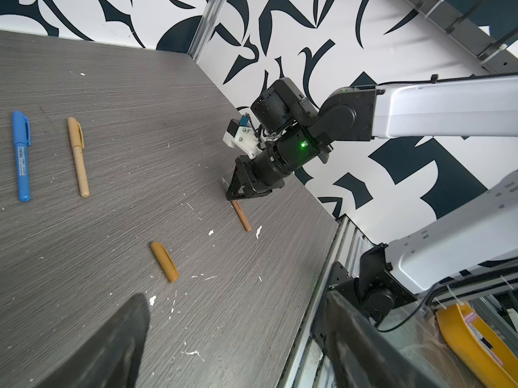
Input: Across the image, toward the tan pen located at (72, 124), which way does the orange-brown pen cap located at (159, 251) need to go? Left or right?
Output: Left
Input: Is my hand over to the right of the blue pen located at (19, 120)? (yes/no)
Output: Yes
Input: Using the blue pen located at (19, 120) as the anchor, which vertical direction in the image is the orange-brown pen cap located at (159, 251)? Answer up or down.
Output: Down
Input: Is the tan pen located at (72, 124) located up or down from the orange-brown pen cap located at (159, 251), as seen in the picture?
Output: Up
